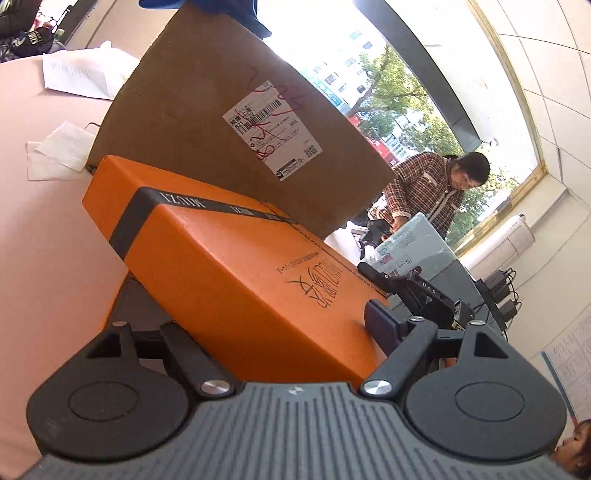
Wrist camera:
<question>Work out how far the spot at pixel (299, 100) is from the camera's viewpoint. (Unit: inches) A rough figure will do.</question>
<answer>13in</answer>
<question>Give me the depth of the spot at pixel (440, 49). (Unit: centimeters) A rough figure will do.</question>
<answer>248cm</answer>
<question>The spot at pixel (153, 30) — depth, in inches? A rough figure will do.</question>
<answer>41in</answer>
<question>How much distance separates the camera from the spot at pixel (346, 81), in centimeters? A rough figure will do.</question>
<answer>331cm</answer>
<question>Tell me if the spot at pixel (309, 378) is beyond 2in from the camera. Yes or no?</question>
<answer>yes</answer>
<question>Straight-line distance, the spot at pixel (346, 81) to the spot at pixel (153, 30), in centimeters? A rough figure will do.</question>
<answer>290cm</answer>
